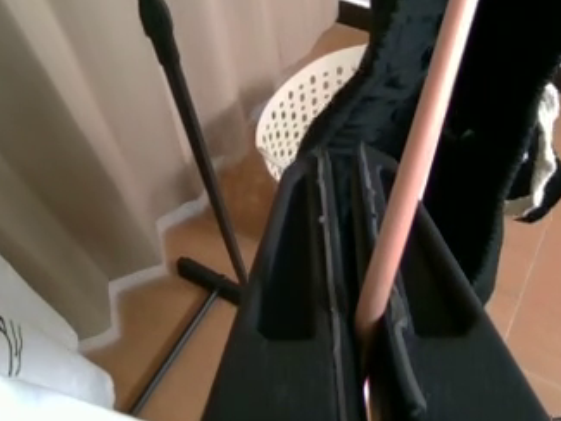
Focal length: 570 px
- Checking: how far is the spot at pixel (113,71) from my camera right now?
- 1021 millimeters
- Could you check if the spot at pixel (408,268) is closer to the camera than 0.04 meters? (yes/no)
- No
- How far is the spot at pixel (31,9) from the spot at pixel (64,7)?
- 97 millimeters
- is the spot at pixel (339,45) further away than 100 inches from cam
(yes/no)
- No
